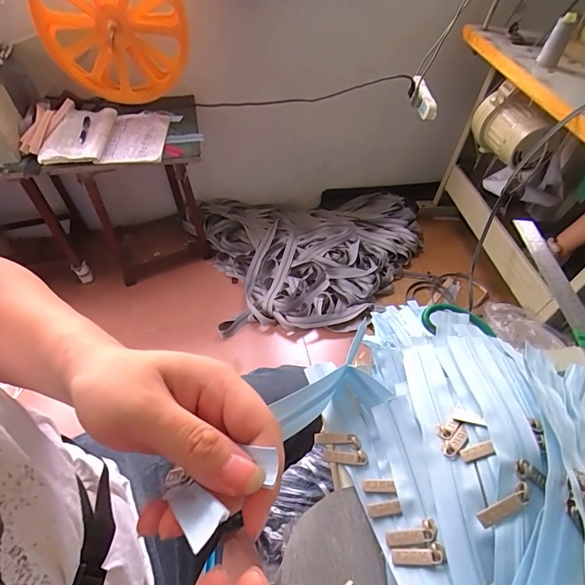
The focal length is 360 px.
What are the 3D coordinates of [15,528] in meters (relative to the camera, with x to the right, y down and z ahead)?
(-0.180, 0.153, 0.232)

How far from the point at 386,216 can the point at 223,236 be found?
0.690m

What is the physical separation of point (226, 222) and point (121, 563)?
1.230 metres

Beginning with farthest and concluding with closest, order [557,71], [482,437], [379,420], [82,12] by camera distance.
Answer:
1. [557,71]
2. [82,12]
3. [379,420]
4. [482,437]

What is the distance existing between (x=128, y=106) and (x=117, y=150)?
19.3 centimetres

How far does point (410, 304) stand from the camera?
1.103m

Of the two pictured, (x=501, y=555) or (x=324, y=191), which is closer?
(x=501, y=555)

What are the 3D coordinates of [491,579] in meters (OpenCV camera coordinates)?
(0.128, 0.185, 0.227)

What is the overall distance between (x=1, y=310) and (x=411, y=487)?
1.115ft

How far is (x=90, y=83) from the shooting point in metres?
0.976

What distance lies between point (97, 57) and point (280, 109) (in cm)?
55.4

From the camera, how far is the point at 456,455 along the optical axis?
0.278 meters

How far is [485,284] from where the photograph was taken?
1357mm

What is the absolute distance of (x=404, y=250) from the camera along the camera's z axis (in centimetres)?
145.6

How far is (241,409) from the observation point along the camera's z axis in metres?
0.182

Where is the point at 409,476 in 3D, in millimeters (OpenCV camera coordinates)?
(93, 147, 285)

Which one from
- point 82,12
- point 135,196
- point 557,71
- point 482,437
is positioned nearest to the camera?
point 482,437

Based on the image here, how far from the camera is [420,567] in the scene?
0.246 m

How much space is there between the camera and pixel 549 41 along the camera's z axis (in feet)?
3.638

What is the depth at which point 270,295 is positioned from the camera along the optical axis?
1273 millimetres

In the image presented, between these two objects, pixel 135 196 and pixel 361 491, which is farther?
pixel 135 196

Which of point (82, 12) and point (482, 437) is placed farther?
point (82, 12)

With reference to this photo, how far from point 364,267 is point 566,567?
118.7 centimetres
